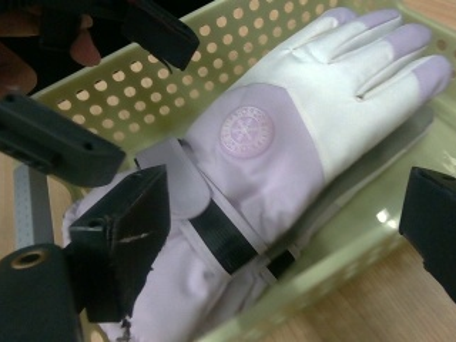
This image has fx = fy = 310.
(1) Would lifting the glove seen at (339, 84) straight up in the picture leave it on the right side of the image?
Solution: Yes.
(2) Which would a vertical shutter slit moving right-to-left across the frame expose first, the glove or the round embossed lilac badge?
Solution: The glove.
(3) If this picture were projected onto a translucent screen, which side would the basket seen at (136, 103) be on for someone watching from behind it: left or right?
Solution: Right.
